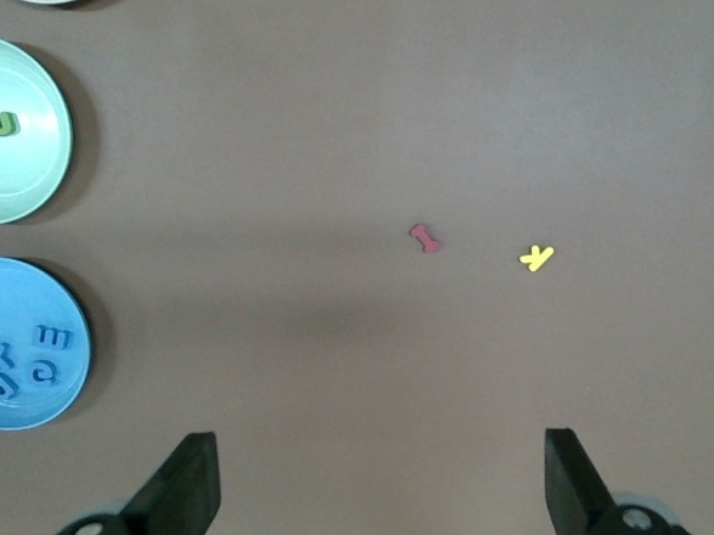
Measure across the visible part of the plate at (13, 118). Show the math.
True size ≈ 18.1 cm
Edges: (15, 46), (15, 218)
Size in pixels = 218 - 46 = 172 px
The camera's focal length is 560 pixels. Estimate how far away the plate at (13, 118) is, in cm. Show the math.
Depth = focal length · true size / size in pixels = 560 · 18.1 / 172 = 58.9 cm
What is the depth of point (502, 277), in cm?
61.7
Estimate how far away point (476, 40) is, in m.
0.59
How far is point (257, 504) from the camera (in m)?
0.66
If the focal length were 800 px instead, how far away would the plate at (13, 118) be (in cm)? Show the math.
Depth = focal length · true size / size in pixels = 800 · 18.1 / 172 = 84.2 cm
